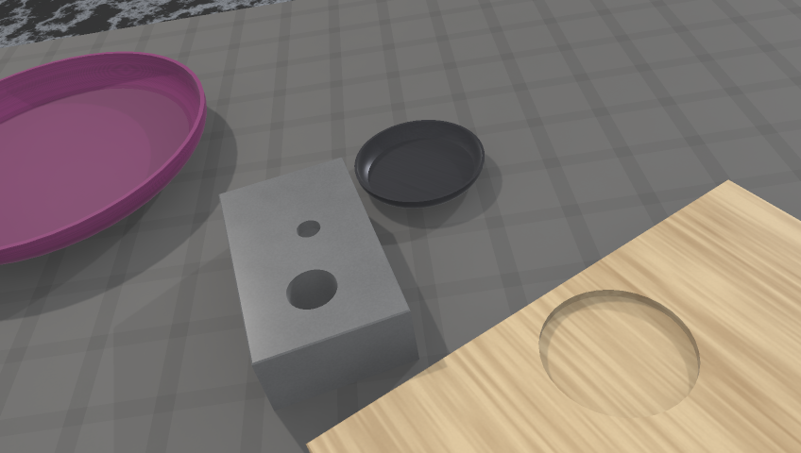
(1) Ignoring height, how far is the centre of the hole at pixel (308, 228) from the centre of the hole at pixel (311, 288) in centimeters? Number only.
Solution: 3
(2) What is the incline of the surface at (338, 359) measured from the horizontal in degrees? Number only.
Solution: 90
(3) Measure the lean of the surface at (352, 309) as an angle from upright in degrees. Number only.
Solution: 90
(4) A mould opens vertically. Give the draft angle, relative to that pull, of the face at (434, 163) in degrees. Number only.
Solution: 90
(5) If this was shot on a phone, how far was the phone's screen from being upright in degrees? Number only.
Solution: 44
